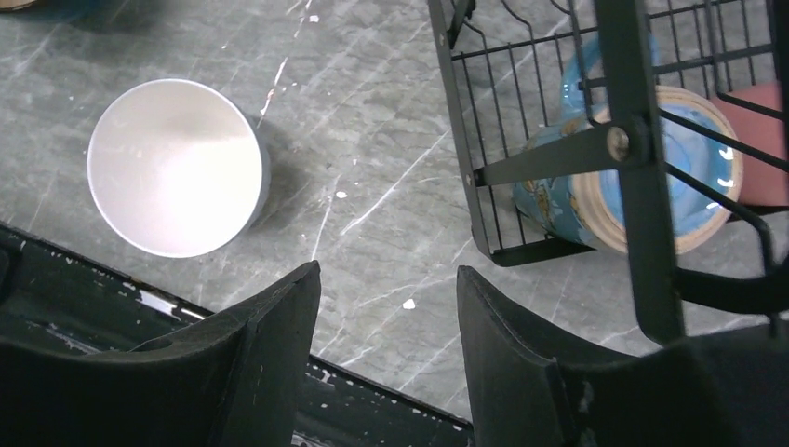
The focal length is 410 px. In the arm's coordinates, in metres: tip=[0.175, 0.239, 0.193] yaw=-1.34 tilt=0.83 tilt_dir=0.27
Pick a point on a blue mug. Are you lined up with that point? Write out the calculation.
Blue mug: at (570, 204)
Spot straight below the gripper: (404, 234)
Gap right in the image ≈ 0.089 m
Gap up in the image ≈ 0.025 m
Image right, in the arm's axes = (cos(yaw), sin(yaw)) = (cos(-1.34), sin(-1.34)) = (0.229, -0.973)
Image up, in the arm's axes = (-sin(yaw), cos(yaw)) = (0.973, 0.229)
Move = gap right · image right + gap up · image up = 0.089 · (0.229, -0.973) + 0.025 · (0.973, 0.229) = (0.045, -0.081) m
Goal = tip + move = (0.175, 0.239) + (0.045, -0.081) = (0.220, 0.158) m
Distance to move = √(0.045² + (-0.081)²) = 0.093 m
Lined up (within 0.02 m)? 0.093 ≥ 0.02, so no
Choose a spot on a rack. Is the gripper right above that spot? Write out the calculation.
Rack: at (502, 60)
Spot straight below the gripper: (404, 234)
Gap right in the image ≈ 0.079 m
Gap up in the image ≈ 0.141 m
Image right, in the arm's axes = (cos(yaw), sin(yaw)) = (cos(-1.34), sin(-1.34)) = (0.229, -0.973)
Image up, in the arm's axes = (-sin(yaw), cos(yaw)) = (0.973, 0.229)
Move = gap right · image right + gap up · image up = 0.079 · (0.229, -0.973) + 0.141 · (0.973, 0.229) = (0.155, -0.045) m
Goal = tip + move = (0.175, 0.239) + (0.155, -0.045) = (0.330, 0.194) m
Distance to move = √(0.155² + (-0.045)²) = 0.161 m
Lined up (within 0.02 m)? 0.161 ≥ 0.02, so no
